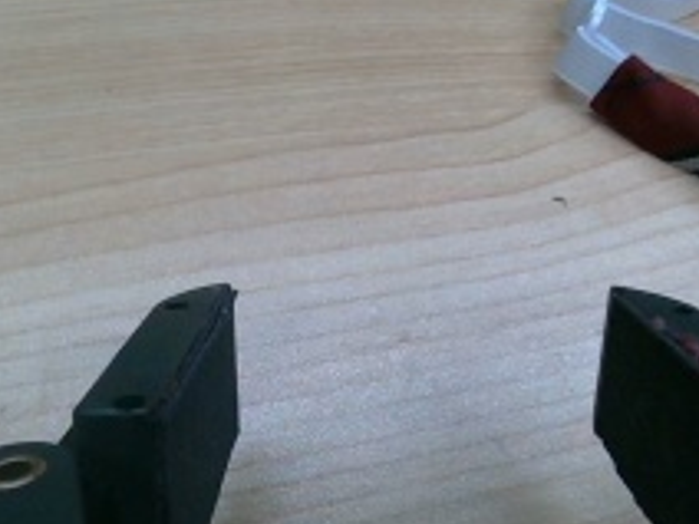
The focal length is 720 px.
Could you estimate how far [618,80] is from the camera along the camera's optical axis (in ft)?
0.508

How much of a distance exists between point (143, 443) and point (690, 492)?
0.189 feet

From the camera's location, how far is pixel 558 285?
0.453 feet

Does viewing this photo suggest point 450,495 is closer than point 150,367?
No

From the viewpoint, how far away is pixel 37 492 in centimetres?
6.1

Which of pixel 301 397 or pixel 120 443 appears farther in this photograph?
pixel 301 397

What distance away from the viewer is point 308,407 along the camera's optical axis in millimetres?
122

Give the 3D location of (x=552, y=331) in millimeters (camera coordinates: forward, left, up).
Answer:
(132, -38, -13)

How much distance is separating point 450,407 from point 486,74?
0.275ft

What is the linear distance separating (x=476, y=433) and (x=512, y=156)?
0.064 m

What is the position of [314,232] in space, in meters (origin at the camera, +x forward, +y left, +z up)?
(0.142, 0.007, 0.006)

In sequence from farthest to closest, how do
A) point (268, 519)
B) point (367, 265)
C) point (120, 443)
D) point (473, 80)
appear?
1. point (473, 80)
2. point (367, 265)
3. point (268, 519)
4. point (120, 443)

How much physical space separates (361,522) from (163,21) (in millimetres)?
125

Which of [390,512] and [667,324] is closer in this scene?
[667,324]

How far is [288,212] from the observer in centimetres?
14.4

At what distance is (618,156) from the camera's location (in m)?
0.157

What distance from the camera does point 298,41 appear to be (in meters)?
0.171

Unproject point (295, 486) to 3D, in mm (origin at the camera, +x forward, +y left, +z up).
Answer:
(114, 9, -36)

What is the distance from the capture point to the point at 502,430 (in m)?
0.121

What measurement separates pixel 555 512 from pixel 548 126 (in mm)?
85

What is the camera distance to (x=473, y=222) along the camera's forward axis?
145 mm

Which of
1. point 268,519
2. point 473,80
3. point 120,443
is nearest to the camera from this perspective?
point 120,443

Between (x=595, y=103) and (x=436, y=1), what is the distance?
49mm
